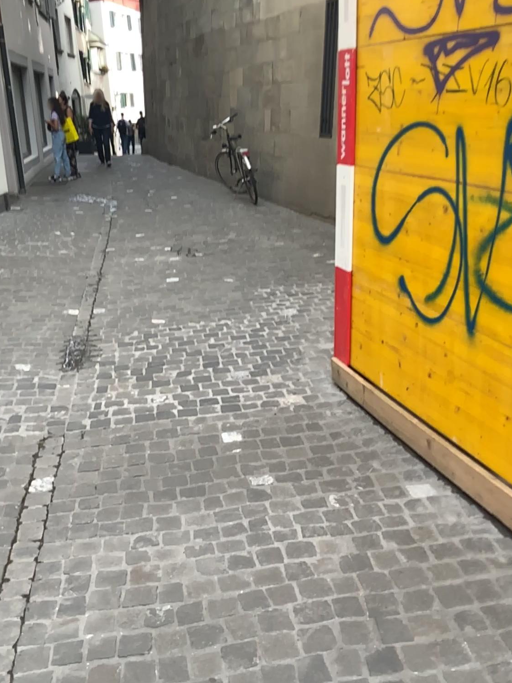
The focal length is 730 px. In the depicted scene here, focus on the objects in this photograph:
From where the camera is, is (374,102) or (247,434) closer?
(374,102)

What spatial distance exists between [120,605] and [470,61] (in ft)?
6.98

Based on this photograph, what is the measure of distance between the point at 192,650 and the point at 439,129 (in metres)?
1.97

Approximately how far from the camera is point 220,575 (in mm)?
2408

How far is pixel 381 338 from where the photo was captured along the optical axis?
11.2 ft

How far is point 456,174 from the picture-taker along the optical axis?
2.63m

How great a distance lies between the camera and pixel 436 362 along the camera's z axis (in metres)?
2.96

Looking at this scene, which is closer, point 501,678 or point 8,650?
point 501,678

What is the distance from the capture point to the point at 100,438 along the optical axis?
3.42 m

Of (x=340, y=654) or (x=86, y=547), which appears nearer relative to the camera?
(x=340, y=654)

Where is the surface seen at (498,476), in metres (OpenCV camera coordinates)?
(0.88, 0.49, 2.64)

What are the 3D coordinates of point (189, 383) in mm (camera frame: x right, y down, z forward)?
(-369, 233, 4021)

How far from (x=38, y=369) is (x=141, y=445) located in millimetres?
1246

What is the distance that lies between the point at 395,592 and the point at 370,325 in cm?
150

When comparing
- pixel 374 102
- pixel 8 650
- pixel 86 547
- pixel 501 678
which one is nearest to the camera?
pixel 501 678

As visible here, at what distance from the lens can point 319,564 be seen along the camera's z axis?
243cm

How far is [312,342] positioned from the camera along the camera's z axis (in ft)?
15.0

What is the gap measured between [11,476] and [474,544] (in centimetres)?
190

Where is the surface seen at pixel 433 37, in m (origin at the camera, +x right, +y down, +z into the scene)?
(0.64, -1.10, 2.68)

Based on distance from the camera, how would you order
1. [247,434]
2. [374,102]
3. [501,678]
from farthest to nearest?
[247,434], [374,102], [501,678]

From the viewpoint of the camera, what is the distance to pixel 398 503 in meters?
2.76

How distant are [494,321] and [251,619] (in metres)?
1.29

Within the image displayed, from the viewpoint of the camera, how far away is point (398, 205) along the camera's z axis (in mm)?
3091
